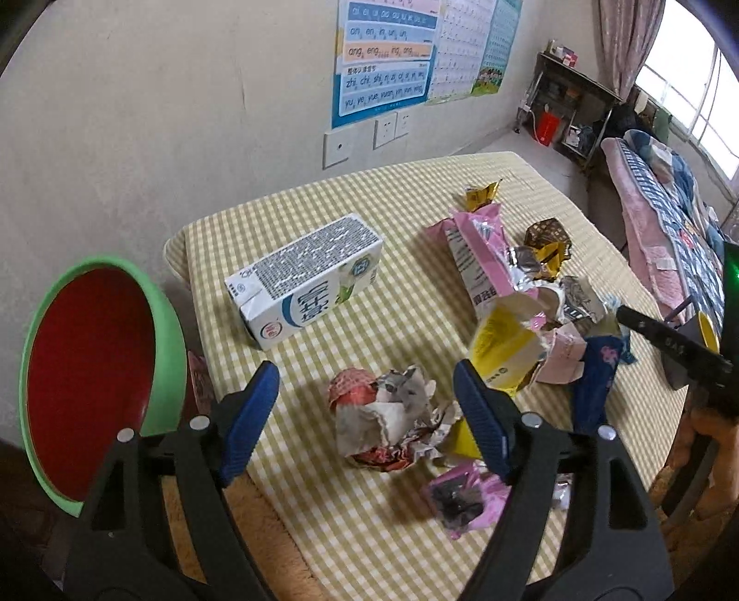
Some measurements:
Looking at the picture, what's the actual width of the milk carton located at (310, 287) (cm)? Around 5.8 centimetres.
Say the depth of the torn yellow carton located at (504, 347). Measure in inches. Around 6.2 inches.
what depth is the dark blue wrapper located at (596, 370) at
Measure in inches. Around 6.9 inches.
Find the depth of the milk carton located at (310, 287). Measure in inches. Around 7.0 inches.
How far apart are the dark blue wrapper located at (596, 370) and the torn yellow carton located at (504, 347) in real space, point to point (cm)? Around 11.7 centimetres.
